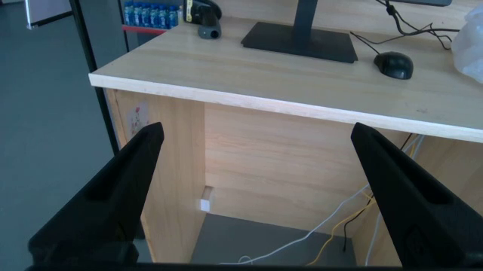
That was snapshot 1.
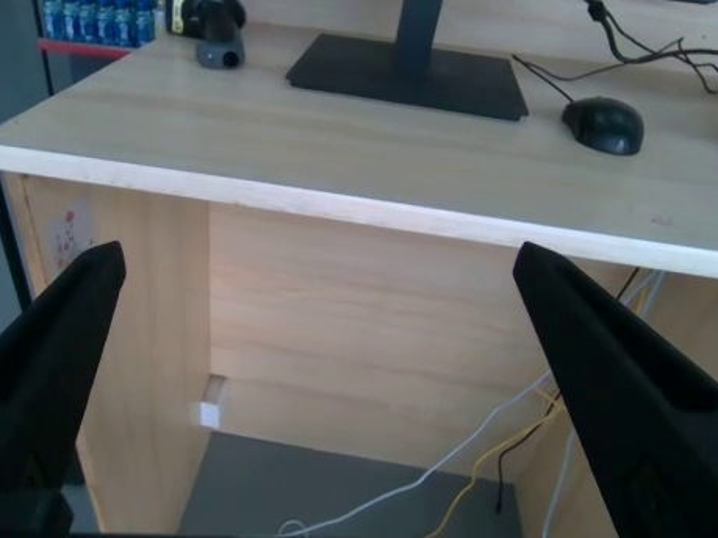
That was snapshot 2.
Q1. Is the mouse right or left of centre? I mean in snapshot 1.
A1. right

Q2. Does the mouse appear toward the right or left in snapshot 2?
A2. right

